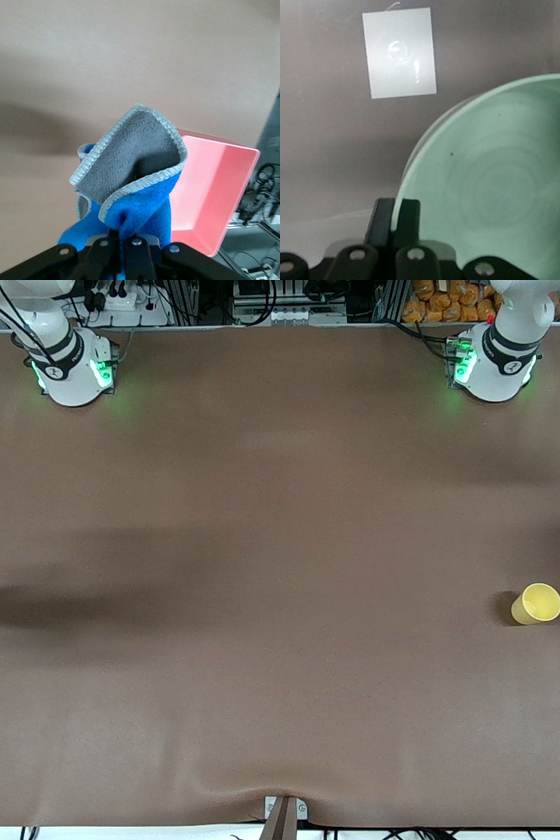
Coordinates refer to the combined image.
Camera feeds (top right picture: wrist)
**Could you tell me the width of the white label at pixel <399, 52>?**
Roughly 1.4 in

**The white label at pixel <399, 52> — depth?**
Roughly 8.7 in

